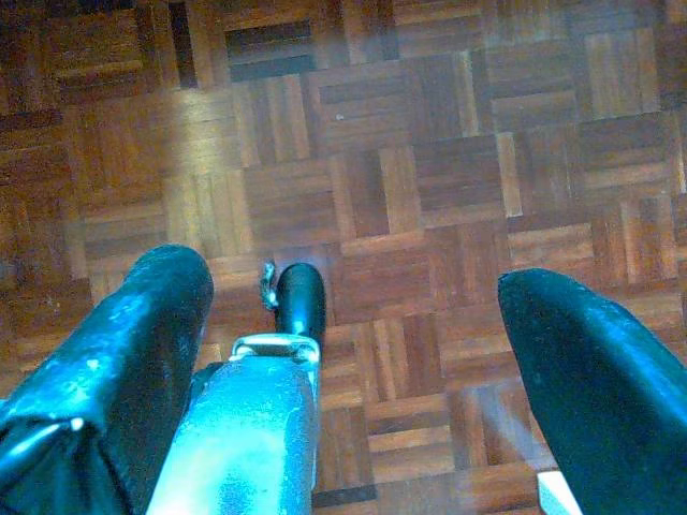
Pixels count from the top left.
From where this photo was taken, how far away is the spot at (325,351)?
27 inches
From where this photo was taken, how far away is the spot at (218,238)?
27 inches
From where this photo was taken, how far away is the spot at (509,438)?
28 inches
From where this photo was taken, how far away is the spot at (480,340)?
27 inches
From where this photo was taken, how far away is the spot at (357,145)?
26 inches
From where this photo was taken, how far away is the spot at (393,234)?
27 inches
